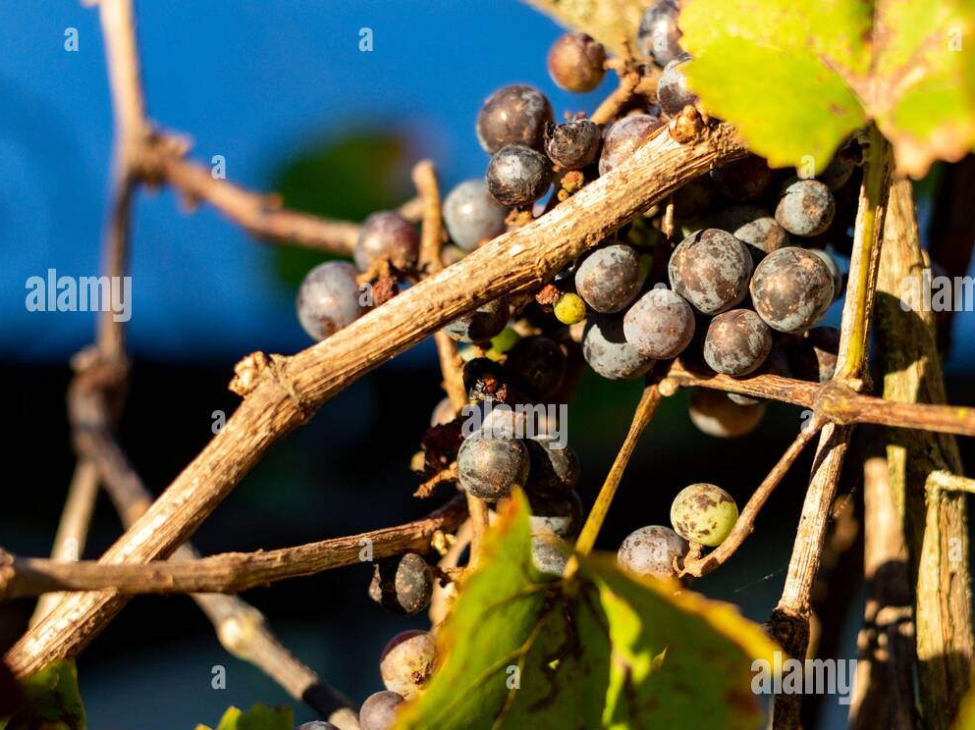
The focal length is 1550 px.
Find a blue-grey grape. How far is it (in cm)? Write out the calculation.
Location: (791, 288)
Endpoints: (778, 331), (806, 249)
Size in pixels = √((806 − 778)² + (331 − 249)²) = 87 px
True size ≈ 1.4 cm
Depth = focal length × true size / size in pixels = 1550 × 1.4 / 87 = 24.9 cm
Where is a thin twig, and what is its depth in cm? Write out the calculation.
Location: (369, 350)
Endpoints: (7, 656), (722, 126)
Size in pixels = √((722 − 7)² + (656 − 126)²) = 890 px
True size ≈ 12.9 cm
Depth = focal length × true size / size in pixels = 1550 × 12.9 / 890 = 22.5 cm
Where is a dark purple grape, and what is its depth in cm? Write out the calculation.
Location: (711, 271)
Endpoints: (696, 232), (727, 308)
Size in pixels = √((727 − 696)² + (308 − 232)²) = 82 px
True size ≈ 1.3 cm
Depth = focal length × true size / size in pixels = 1550 × 1.3 / 82 = 24.6 cm
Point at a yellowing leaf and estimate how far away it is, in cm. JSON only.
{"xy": [574, 709], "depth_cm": 21.9}
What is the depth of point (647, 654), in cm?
20.9
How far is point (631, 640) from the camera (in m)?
0.211
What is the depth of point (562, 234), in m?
0.228
